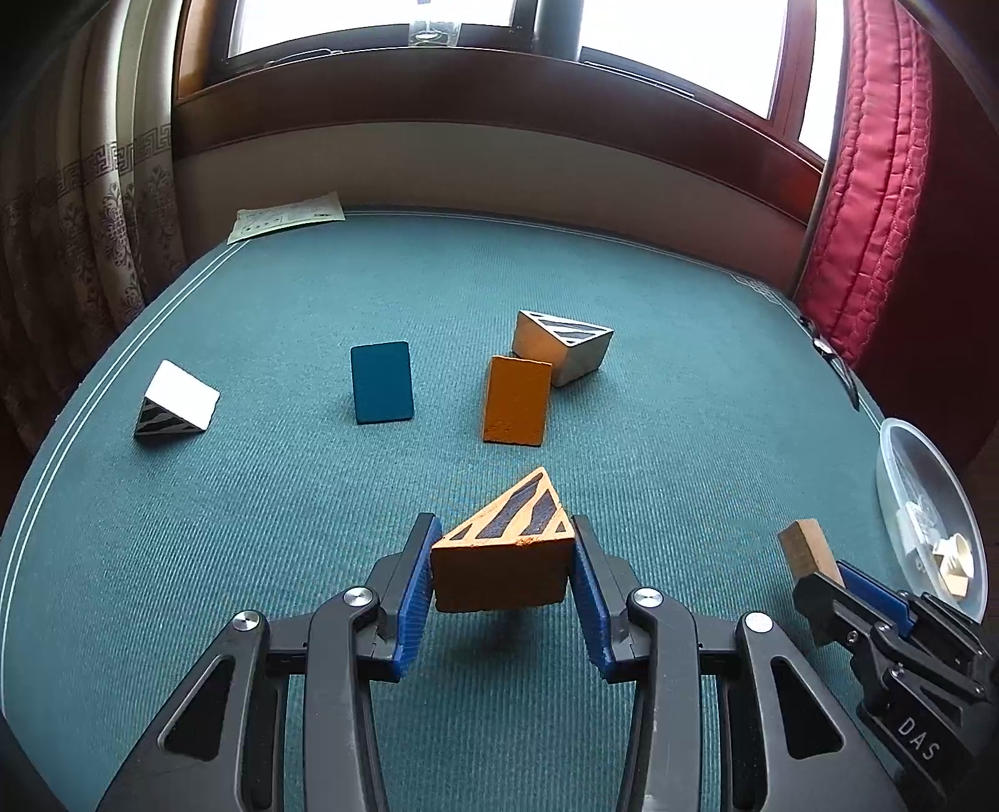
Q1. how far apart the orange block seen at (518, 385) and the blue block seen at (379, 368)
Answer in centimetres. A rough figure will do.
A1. 7 cm

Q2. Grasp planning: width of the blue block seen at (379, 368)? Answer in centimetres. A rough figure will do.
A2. 3 cm

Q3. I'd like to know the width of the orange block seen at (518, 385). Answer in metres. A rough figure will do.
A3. 0.03 m

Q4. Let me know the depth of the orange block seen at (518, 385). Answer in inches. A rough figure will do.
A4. 7 in

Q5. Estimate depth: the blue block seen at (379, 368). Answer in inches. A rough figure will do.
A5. 7 in

